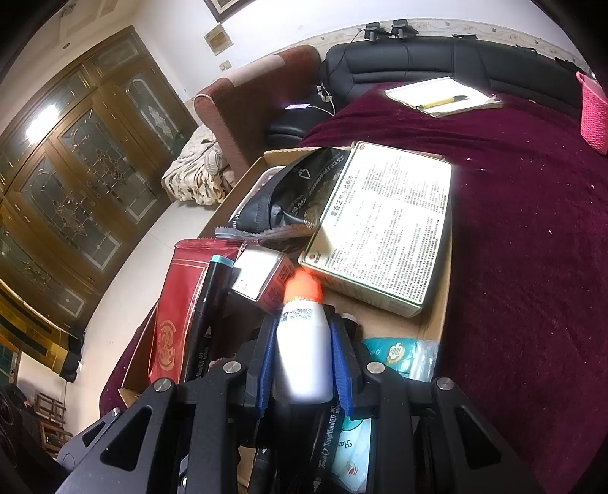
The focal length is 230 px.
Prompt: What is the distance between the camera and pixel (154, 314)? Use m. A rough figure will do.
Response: 0.18

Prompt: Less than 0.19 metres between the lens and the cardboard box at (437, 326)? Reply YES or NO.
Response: YES

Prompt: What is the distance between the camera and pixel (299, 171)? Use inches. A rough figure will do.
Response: 6

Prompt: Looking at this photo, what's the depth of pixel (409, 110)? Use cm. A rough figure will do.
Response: 31

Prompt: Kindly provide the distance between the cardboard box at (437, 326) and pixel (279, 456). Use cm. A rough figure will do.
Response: 11

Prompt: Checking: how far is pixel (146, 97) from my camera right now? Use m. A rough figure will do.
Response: 1.89

